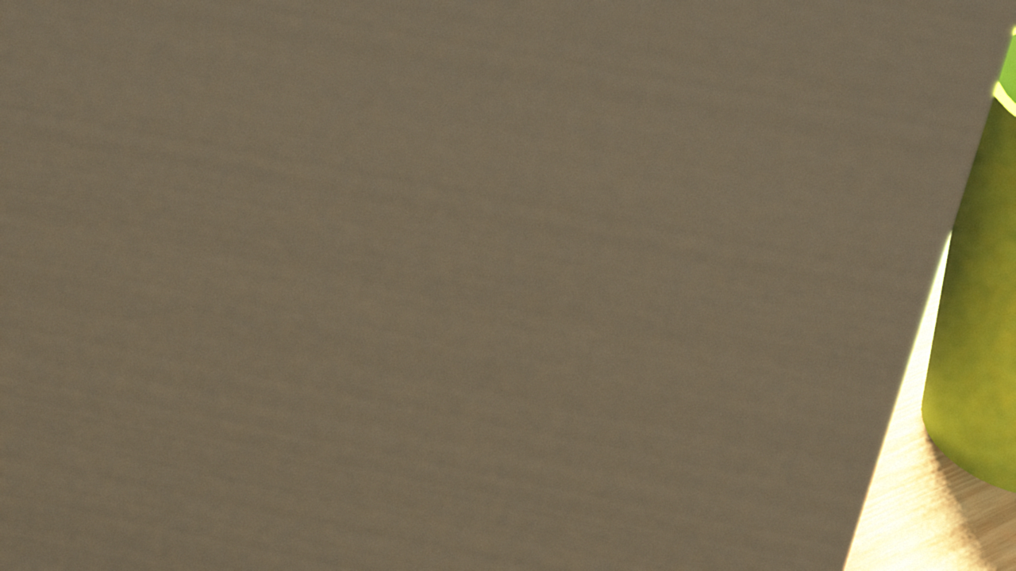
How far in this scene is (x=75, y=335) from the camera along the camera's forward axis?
0.750 ft

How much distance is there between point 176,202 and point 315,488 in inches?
2.05

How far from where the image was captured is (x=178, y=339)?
0.738ft

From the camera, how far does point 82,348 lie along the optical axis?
0.230m

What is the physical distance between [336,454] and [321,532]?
0.017 m

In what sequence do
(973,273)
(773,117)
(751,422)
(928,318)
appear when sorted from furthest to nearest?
(928,318) > (973,273) > (751,422) > (773,117)

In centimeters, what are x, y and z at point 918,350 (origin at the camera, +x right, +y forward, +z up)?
(11.9, 45.3, -1.9)

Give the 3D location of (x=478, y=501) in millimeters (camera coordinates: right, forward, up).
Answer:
(-4, 232, -32)

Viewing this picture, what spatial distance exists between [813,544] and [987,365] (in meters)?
0.184

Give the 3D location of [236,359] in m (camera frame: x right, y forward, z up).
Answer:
(-0.039, 0.225, -0.011)

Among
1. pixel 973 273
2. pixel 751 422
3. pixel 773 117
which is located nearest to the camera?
pixel 773 117

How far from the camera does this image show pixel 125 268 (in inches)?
8.63

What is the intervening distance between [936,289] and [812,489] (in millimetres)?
276

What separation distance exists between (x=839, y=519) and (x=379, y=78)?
90 mm

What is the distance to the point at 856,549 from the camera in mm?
388

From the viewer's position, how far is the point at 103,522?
0.252 metres

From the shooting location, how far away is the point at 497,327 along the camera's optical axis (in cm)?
21.2

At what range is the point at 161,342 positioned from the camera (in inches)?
8.90

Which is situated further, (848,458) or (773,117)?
(848,458)

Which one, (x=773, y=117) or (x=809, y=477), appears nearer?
(x=773, y=117)

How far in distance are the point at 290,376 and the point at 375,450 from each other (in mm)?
17

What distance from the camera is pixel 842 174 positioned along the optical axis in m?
0.188

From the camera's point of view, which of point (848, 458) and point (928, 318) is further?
point (928, 318)
